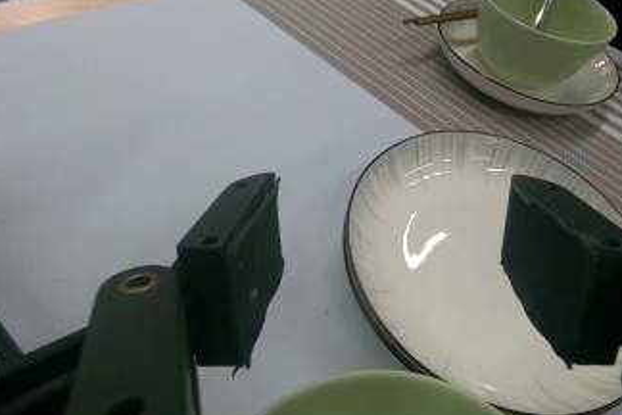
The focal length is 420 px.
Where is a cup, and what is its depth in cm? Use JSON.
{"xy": [532, 56], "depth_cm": 34.9}
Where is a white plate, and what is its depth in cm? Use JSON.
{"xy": [438, 302], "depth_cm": 23.6}
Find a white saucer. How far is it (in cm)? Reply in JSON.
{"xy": [588, 87], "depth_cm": 39.3}
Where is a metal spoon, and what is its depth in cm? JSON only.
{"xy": [544, 8], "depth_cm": 40.3}
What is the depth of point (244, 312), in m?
0.08
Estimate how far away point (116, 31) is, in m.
0.35
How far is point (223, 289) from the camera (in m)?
0.07
